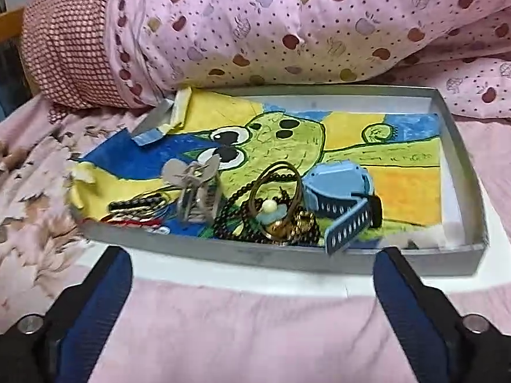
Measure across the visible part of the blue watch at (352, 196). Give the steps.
Physical span ≈ 4.7 cm
Opposite edges: (315, 213), (373, 188)
Span in pixels = √((373 − 315)² + (213 − 188)²) = 63 px
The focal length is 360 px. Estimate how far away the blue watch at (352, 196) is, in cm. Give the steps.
Depth = focal length × physical span / span in pixels = 360 × 4.7 / 63 = 26.9 cm
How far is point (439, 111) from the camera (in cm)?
36.4
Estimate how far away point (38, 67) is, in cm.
50.7
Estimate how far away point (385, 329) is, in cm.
19.7
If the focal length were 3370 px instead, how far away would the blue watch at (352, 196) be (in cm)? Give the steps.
Depth = focal length × physical span / span in pixels = 3370 × 4.7 / 63 = 251.4 cm
